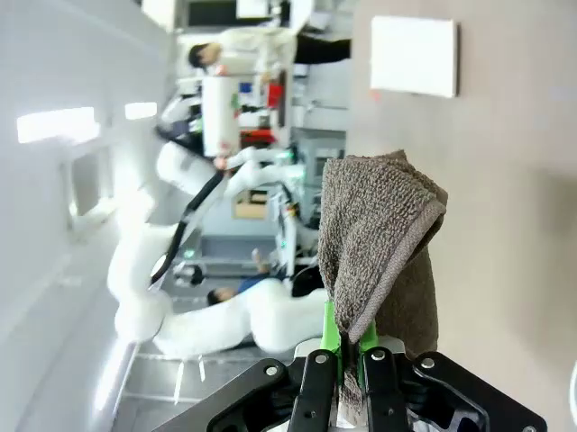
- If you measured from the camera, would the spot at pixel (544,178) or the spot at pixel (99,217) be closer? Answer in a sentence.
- The spot at pixel (544,178) is nearer.
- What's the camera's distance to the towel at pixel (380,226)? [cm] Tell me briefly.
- 11 centimetres from the camera.
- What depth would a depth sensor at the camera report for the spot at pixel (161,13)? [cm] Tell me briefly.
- Estimated at 425 centimetres.
